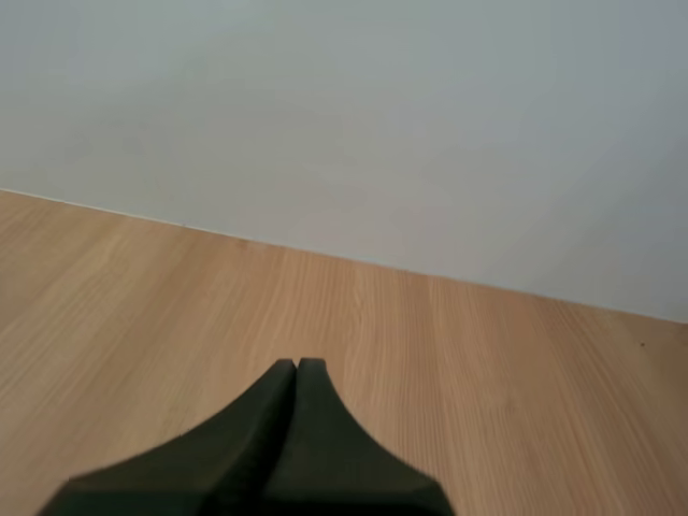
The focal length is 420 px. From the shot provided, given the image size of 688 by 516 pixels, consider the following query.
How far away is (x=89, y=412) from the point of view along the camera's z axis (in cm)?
28.1

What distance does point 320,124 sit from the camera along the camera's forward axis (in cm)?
39.3

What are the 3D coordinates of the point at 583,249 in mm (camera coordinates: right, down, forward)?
(260, -14, 454)

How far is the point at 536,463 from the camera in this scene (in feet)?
1.02

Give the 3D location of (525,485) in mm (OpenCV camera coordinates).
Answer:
(129, 161, 297)

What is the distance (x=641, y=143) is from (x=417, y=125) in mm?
207

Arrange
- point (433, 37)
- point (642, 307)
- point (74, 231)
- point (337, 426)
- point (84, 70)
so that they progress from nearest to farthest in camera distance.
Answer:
point (337, 426), point (433, 37), point (84, 70), point (74, 231), point (642, 307)

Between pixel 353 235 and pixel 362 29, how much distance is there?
204 millimetres

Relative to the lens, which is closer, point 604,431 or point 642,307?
point 604,431

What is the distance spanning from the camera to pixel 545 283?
48.3 centimetres

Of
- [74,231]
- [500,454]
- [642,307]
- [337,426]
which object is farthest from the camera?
[642,307]

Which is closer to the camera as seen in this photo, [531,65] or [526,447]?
[526,447]

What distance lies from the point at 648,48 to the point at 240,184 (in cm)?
38.3

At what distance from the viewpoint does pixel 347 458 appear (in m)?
0.06

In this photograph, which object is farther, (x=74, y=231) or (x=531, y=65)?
(x=74, y=231)

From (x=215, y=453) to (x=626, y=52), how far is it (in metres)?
0.42

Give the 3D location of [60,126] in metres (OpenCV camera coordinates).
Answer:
(-0.288, -0.137, 0.416)

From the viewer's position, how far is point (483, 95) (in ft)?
1.20

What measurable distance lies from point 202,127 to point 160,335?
7.97 inches

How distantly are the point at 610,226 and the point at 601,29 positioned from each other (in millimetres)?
196

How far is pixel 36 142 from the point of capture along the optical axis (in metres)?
0.43

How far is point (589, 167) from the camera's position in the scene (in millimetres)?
398

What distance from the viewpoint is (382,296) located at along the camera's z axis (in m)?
0.44
